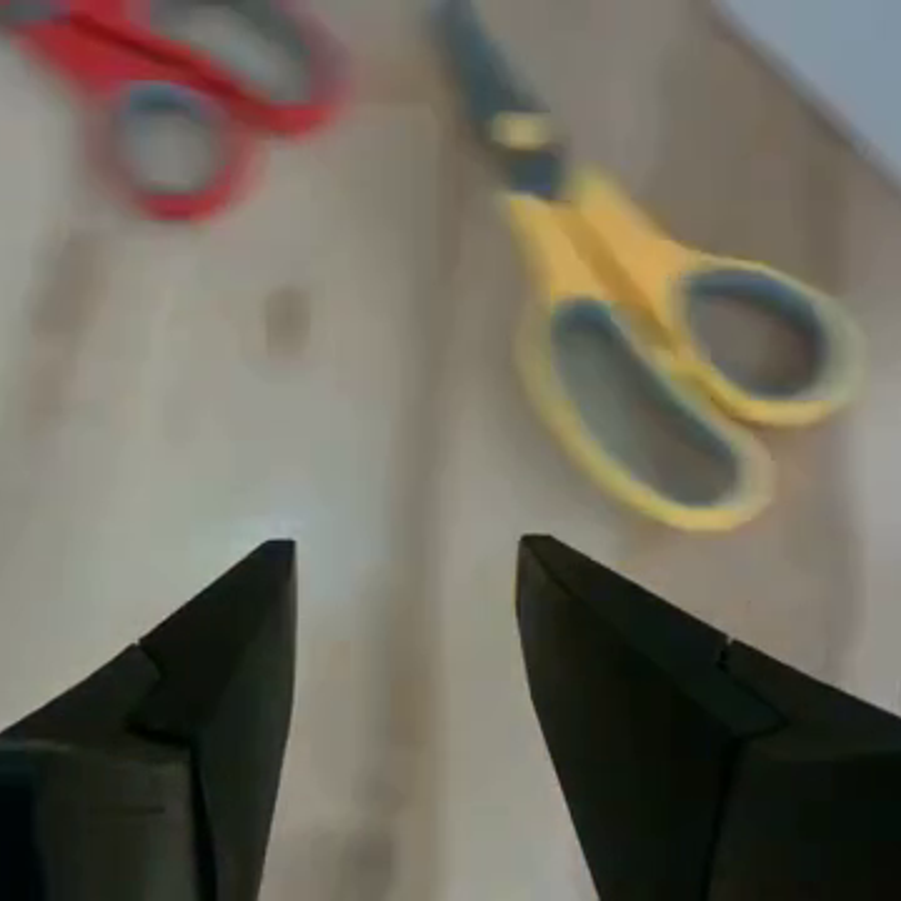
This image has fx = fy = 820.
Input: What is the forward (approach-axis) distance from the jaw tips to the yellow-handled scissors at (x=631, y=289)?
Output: 4.6 inches.
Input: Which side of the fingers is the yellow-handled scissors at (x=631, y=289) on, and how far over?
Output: Right by 2.5 inches.
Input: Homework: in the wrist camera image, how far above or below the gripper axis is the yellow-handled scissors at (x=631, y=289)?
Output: Up by 0.8 inches.
